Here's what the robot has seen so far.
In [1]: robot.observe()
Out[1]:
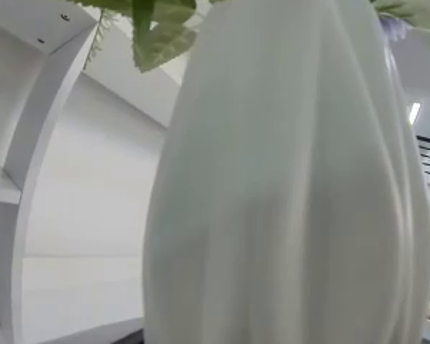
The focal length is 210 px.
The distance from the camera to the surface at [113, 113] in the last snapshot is 24 inches.
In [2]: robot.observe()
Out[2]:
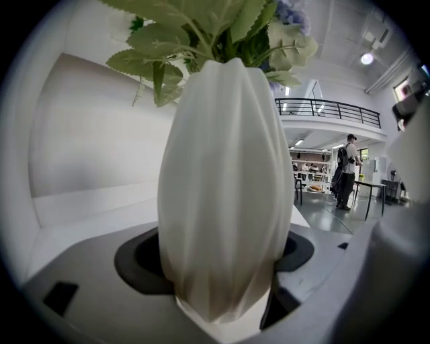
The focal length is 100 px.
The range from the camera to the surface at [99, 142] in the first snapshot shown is 24 inches.
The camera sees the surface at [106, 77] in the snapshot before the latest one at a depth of 19 inches.
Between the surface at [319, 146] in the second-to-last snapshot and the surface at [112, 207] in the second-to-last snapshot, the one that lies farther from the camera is the surface at [112, 207] in the second-to-last snapshot.
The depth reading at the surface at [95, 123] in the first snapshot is 23 inches.
